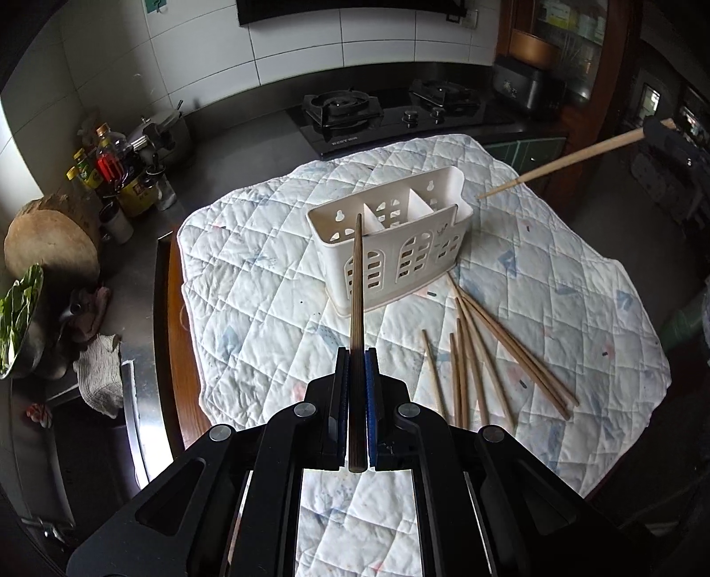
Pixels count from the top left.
Question: Can you see whether the spot at pixel (230, 223) or the spot at pixel (455, 383) is farther from the camera?
Answer: the spot at pixel (230, 223)

Question: Say how far the spot at pixel (380, 258) is from the spot at pixel (230, 223).
Answer: 340mm

Question: what depth is the spot at pixel (410, 439) at
Answer: 66mm

Question: Depth ordering question: the spot at pixel (380, 258) in front of the spot at pixel (301, 354) relative to the camera?
Answer: yep

Question: Ranking the spot at pixel (384, 315) and the spot at pixel (163, 187) by distance from the camera, which comes out farther?
Answer: the spot at pixel (163, 187)

Question: Report the point-to-point distance between the spot at pixel (410, 439) and the spot at pixel (163, 187).
Answer: 759mm

